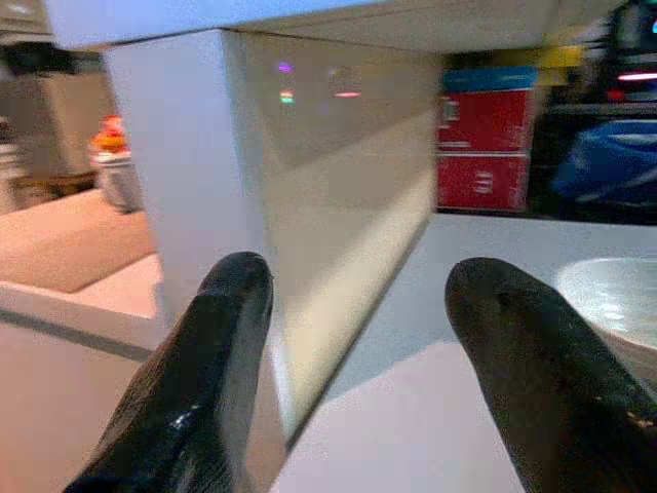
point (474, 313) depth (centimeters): 8.8
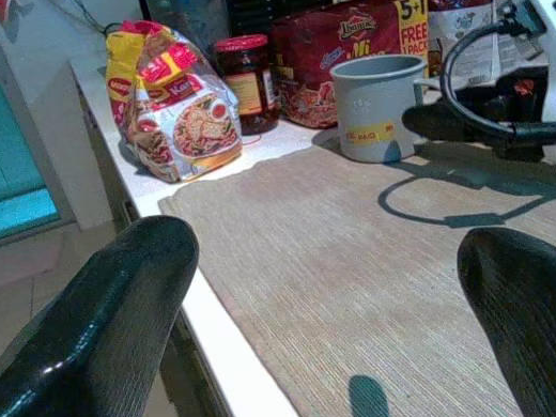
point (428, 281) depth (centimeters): 24.3
